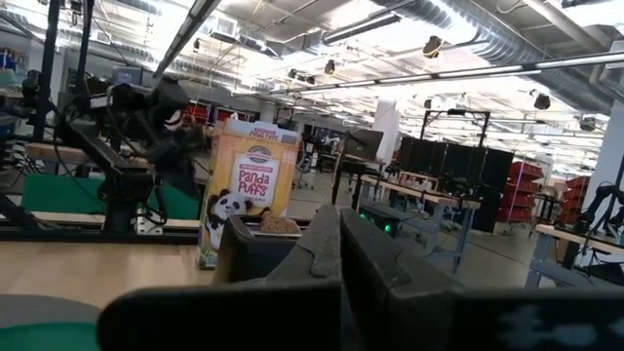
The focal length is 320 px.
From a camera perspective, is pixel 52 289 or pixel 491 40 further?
pixel 491 40

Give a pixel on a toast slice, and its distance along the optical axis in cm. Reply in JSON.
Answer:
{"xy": [278, 225], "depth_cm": 44.8}

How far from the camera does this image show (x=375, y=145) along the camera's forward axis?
4.090m

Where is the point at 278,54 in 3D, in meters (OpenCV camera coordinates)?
(-0.526, -1.937, 5.135)

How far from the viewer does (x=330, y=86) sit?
209.19 inches

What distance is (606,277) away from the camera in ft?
7.708

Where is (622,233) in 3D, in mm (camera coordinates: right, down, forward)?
(2256, 436, 2274)

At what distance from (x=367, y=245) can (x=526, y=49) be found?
457.5 cm

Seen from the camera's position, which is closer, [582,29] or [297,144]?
[297,144]

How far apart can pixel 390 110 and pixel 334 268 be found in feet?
16.291

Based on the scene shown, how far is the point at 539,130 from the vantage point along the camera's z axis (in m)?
4.976

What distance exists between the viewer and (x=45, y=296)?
0.423 m

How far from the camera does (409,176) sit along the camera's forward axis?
3.522 meters

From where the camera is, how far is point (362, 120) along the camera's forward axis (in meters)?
5.389

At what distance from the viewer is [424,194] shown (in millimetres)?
3150

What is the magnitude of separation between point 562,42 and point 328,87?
312.2 cm

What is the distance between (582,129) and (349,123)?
355.2 centimetres

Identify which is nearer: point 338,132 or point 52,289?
point 52,289
